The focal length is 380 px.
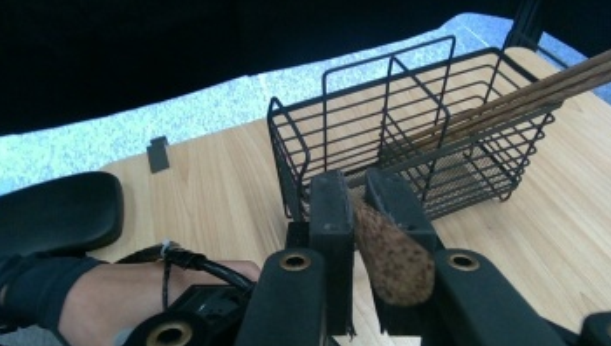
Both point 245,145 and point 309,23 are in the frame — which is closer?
point 245,145

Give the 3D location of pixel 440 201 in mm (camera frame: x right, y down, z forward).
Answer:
(132, 28, 365)

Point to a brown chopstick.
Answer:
(393, 257)

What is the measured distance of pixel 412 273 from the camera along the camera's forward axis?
7.1 cm

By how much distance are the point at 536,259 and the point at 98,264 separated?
1.141 ft

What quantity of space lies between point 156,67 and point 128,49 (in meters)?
0.096

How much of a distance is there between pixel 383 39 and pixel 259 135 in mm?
1120

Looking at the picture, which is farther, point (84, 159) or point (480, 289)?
point (84, 159)

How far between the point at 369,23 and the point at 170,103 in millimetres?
814

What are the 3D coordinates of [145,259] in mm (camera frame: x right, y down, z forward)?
(-115, 62, 277)

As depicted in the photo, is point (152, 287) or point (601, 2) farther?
point (601, 2)

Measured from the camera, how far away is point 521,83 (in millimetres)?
484

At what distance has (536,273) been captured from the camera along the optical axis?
1.024 feet

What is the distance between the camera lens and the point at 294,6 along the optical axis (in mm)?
1188

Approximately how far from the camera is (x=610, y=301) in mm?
291

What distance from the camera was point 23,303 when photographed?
0.810 ft

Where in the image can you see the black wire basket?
(405,135)

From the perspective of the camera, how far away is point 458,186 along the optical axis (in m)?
0.376

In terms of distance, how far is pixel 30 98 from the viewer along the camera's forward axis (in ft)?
3.659
